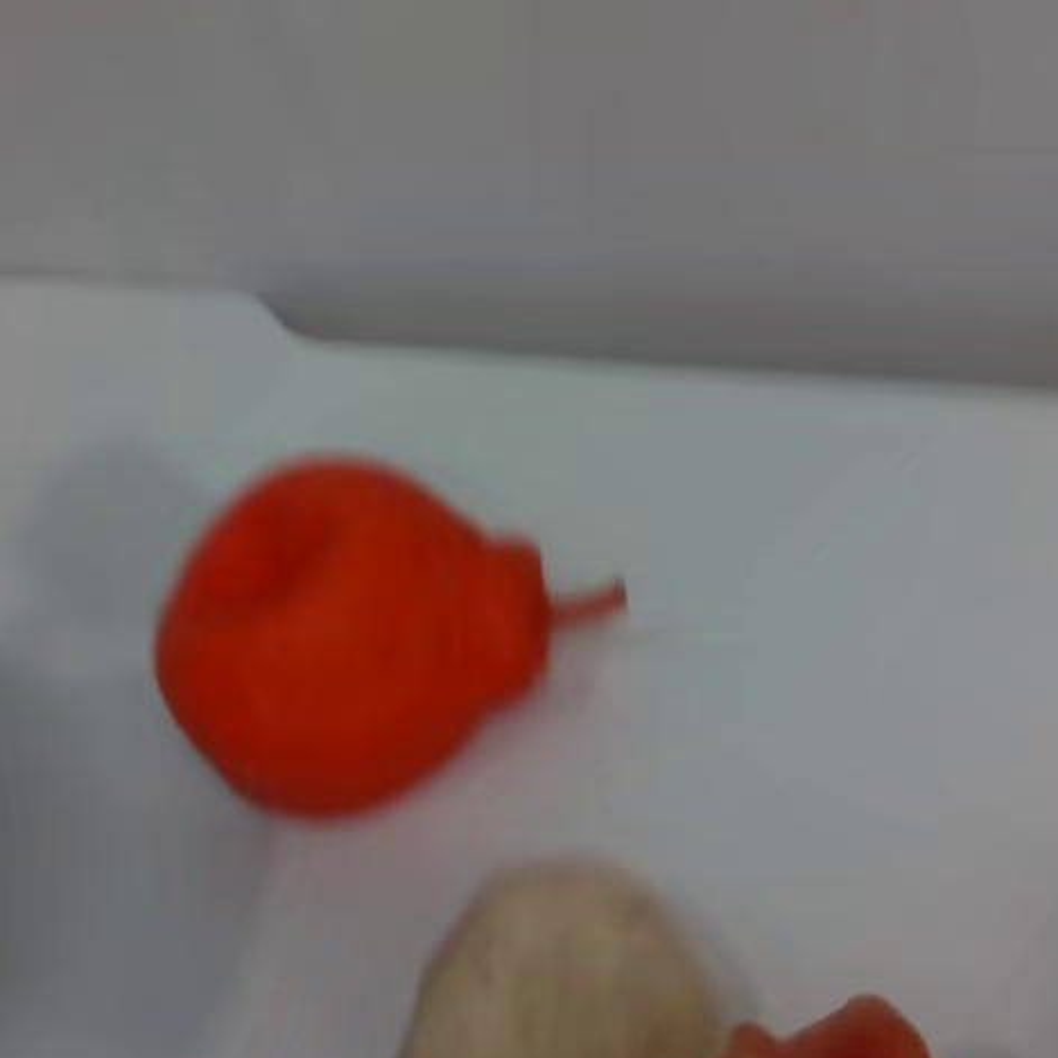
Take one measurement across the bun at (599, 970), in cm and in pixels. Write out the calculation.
Actual span ≈ 5.1 cm
Endpoints: (426, 970), (708, 970)
Span in the image = 708 - 426 = 282 px
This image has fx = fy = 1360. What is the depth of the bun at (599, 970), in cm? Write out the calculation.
Distance from the camera = focal length × actual span / span in the image = 1360 × 5.1 / 282 = 24.6 cm
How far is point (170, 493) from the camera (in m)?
0.43
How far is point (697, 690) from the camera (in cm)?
31.4
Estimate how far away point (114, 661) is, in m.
0.38
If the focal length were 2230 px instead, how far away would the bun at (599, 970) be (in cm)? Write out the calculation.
Distance from the camera = focal length × actual span / span in the image = 2230 × 5.1 / 282 = 40.3 cm
